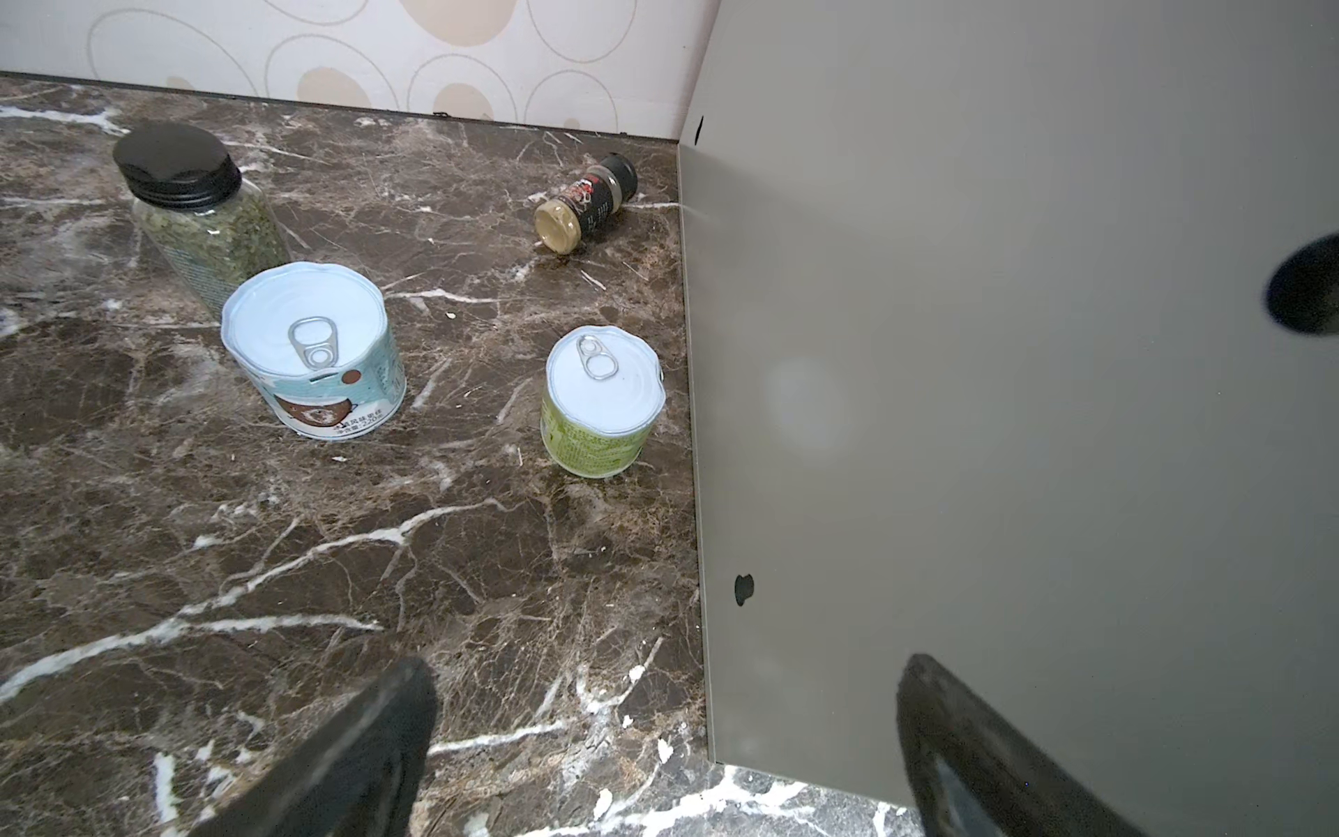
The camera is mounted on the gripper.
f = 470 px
<question>Planning a pinch grasp on the green can: how wide is it, in inches?</question>
<answer>2.8</answer>
<question>What depth does the camera see the small spice bottle at [202, 213] at, in inches?</question>
<answer>9.1</answer>
<question>From the camera, how far is the tin at [309, 338], in inches?</question>
<answer>9.7</answer>
